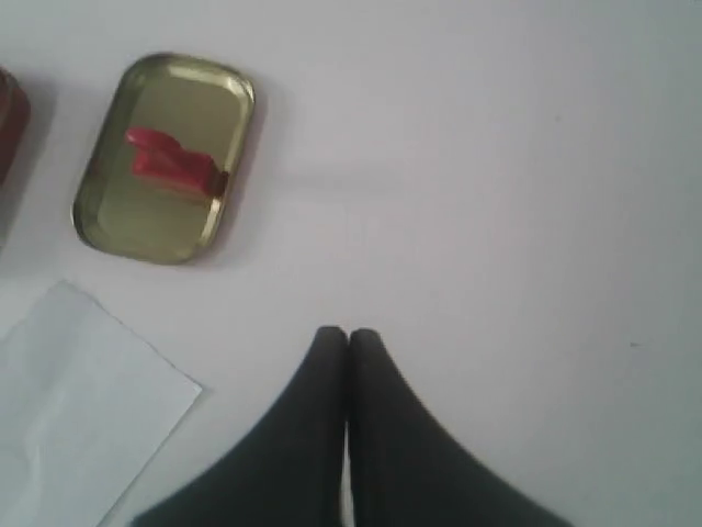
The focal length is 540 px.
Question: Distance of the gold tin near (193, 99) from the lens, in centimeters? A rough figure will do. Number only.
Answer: 36

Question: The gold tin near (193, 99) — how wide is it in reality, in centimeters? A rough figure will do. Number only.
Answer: 9

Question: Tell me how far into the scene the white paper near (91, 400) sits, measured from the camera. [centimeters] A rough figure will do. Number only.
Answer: 31

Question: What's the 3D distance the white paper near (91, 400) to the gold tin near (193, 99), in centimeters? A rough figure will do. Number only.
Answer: 20

